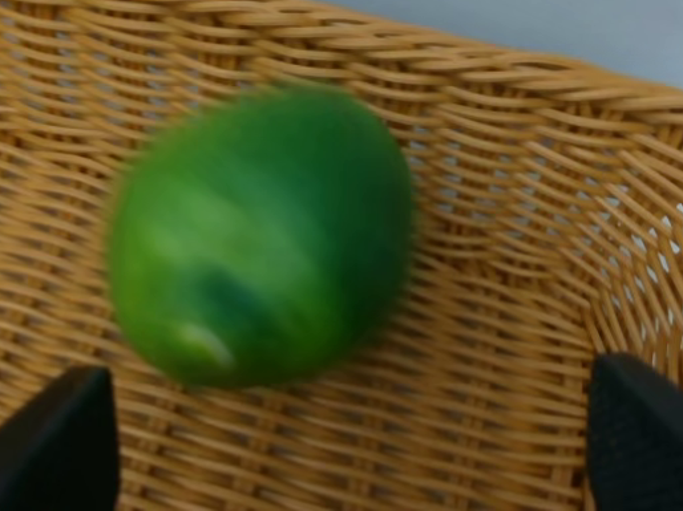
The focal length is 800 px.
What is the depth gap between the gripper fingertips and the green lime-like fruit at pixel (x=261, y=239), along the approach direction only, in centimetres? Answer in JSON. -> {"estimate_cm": 4.9}
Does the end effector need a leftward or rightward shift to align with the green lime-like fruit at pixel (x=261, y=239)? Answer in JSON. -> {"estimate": "left"}
